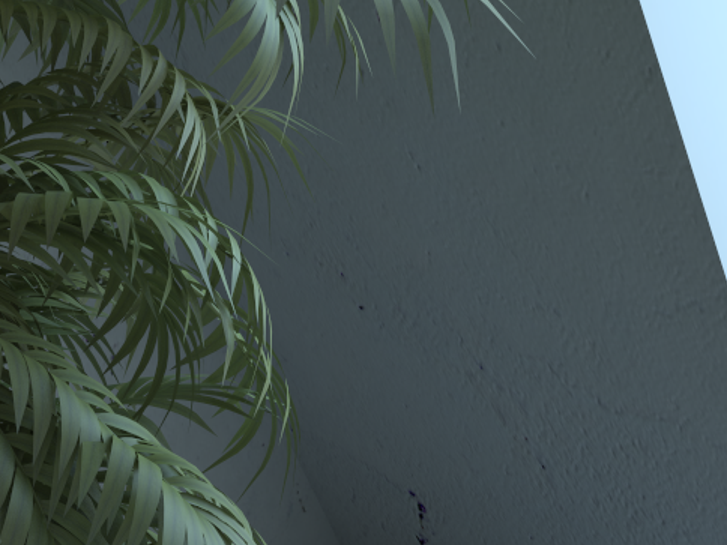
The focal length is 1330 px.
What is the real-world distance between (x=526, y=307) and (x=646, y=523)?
428 mm

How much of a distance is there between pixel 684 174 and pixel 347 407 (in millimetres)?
1043

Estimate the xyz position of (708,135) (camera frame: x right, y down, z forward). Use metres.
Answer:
(0.43, -0.17, 1.72)

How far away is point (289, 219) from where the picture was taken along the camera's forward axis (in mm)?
2306

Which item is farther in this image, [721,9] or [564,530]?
[564,530]

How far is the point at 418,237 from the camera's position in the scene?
212 cm

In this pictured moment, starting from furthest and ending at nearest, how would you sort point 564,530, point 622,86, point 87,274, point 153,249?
point 564,530 > point 622,86 > point 153,249 > point 87,274

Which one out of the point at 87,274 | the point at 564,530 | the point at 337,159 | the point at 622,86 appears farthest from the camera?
the point at 564,530

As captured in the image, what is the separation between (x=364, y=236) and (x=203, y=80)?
37cm

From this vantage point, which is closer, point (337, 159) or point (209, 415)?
point (337, 159)

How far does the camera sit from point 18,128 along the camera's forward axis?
1.07m

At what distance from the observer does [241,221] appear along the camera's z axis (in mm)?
2404

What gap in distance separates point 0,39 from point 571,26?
70 centimetres

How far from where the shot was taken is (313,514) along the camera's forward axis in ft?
9.51

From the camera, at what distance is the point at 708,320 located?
1.85m

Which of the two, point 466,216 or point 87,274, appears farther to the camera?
point 466,216

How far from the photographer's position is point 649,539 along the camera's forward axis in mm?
2244

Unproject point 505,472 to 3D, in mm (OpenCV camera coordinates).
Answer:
(240, 341, 2382)

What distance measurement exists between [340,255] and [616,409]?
0.51m

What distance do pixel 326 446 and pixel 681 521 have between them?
2.62 ft

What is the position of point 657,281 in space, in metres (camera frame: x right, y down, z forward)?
(0.39, 0.01, 1.86)

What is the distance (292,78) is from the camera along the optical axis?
206 cm

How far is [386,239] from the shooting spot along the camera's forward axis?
2.17 m
